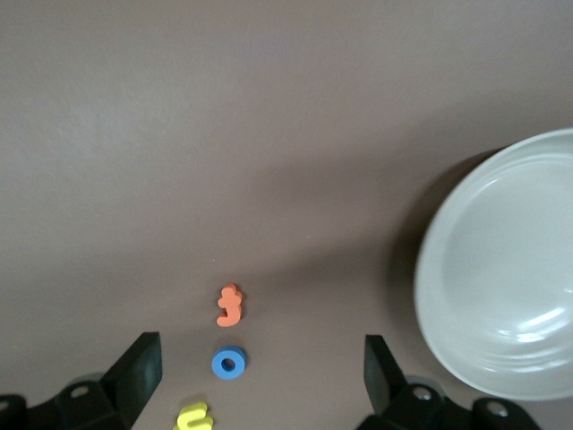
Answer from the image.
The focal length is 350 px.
Prompt: Give the pixel coordinates of the beige plate.
Response: (501,269)

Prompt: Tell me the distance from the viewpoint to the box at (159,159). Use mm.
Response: not in this picture

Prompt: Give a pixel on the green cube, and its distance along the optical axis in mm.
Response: not visible

Prompt: i need the depth for pixel (111,305)
Use mm.
Response: 255 millimetres

